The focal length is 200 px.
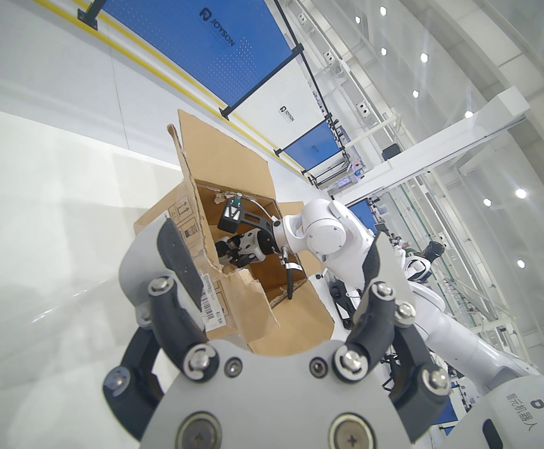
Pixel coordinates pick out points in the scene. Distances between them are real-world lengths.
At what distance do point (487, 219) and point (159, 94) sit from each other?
9364mm

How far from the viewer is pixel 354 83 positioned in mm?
6535

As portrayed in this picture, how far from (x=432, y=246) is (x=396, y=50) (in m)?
7.146

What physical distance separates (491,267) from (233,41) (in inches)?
361.34

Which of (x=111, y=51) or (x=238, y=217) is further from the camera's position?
(x=111, y=51)

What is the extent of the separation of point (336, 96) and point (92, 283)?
8119 mm

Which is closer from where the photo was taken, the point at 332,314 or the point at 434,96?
the point at 332,314

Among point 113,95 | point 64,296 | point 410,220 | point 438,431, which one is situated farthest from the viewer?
point 410,220

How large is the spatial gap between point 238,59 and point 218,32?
0.315 m

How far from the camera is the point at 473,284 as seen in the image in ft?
21.264

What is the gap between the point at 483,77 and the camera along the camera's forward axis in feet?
16.017

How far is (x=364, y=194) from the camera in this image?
254.59 inches

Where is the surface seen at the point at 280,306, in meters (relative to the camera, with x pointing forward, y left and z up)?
(0.384, -0.008, -0.154)

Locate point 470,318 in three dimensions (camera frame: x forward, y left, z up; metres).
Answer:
(6.581, -6.758, -3.281)

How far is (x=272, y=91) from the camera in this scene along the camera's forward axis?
2471 mm

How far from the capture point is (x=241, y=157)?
470 millimetres

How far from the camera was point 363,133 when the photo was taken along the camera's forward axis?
6.659m

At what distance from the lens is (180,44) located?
1684mm

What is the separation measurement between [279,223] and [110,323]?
31.1 cm

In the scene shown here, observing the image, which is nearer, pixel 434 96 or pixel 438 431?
pixel 438 431

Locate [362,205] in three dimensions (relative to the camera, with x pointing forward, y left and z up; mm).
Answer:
(6921, -2944, 664)

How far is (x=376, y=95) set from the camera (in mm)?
6684

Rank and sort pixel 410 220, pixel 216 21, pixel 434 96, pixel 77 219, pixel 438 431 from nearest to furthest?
pixel 77 219
pixel 216 21
pixel 438 431
pixel 434 96
pixel 410 220
